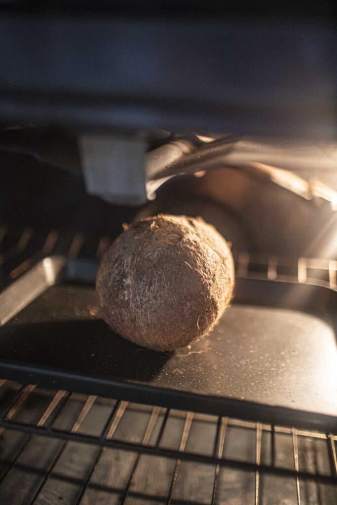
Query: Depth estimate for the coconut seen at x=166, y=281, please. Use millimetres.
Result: about 570 millimetres
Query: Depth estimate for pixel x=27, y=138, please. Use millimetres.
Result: about 510 millimetres
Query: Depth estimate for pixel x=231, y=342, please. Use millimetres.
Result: about 620 millimetres
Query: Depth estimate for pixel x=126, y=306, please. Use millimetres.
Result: about 578 millimetres
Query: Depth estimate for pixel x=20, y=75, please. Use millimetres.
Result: about 389 millimetres
